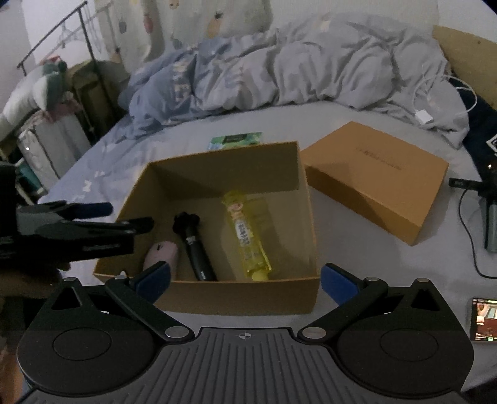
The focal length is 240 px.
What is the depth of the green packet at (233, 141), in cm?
60.2
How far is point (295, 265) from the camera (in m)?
0.354
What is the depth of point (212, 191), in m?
0.480
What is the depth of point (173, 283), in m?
0.245
